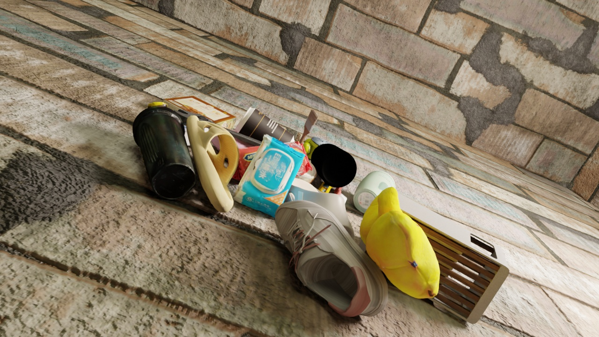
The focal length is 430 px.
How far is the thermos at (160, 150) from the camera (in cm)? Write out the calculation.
Edges: (149, 103), (180, 197)
Physical size across the view ≈ 17.7 cm
Size in pixels = √((180 - 149)² + (197 - 103)²) = 99 px
Distance from the camera = focal length · physical size / size in pixels = 430 · 17.7 / 99 = 76.9 cm
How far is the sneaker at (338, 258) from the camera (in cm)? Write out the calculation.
Edges: (281, 204), (374, 315)
Physical size across the view ≈ 21.6 cm
Size in pixels = √((374 - 281)² + (315 - 204)²) = 145 px
Distance from the camera = focal length · physical size / size in pixels = 430 · 21.6 / 145 = 64.1 cm
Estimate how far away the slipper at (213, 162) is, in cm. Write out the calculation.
Edges: (196, 116), (221, 212)
Physical size across the view ≈ 18.3 cm
Size in pixels = √((221 - 196)² + (212 - 116)²) = 99 px
Distance from the camera = focal length · physical size / size in pixels = 430 · 18.3 / 99 = 79.5 cm
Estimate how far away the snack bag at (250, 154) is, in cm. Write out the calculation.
Edges: (233, 174), (312, 168)
Physical size across the view ≈ 16.5 cm
Size in pixels = √((312 - 233)² + (174 - 168)²) = 79 px
Distance from the camera = focal length · physical size / size in pixels = 430 · 16.5 / 79 = 89.8 cm
